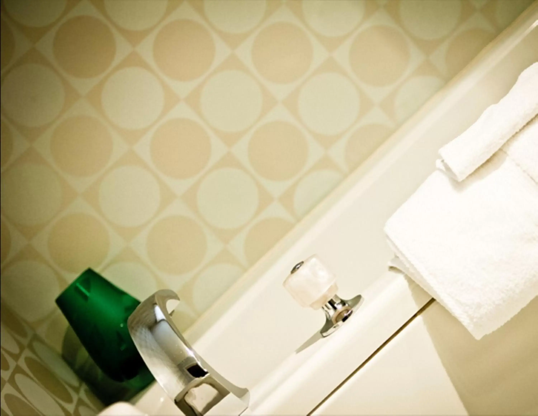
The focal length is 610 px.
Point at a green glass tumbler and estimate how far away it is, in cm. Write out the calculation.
Position in the image: (104, 328)
Edge pixels: (77, 277), (139, 389)
Size in the image = sqrt((139 - 77)^2 + (389 - 277)^2) = 128 px
True size: about 14.3 cm
Depth = focal length * true size / size in the image = 610 * 14.3 / 128 = 68.1 cm
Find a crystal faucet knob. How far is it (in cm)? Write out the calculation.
Position in the image: (320, 293)
Edge pixels: (294, 266), (346, 320)
Size in the image = sqrt((346 - 294)^2 + (320 - 266)^2) = 75 px
True size: about 6.8 cm
Depth = focal length * true size / size in the image = 610 * 6.8 / 75 = 55.3 cm
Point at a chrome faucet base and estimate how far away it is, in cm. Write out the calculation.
Position in the image: (338, 312)
Edge pixels: (319, 332), (360, 295)
Size in the image = sqrt((360 - 319)^2 + (332 - 295)^2) = 55 px
True size: about 5.2 cm
Depth = focal length * true size / size in the image = 610 * 5.2 / 55 = 57.7 cm
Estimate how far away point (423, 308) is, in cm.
54.2
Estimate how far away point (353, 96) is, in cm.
75.2
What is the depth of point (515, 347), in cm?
53.9
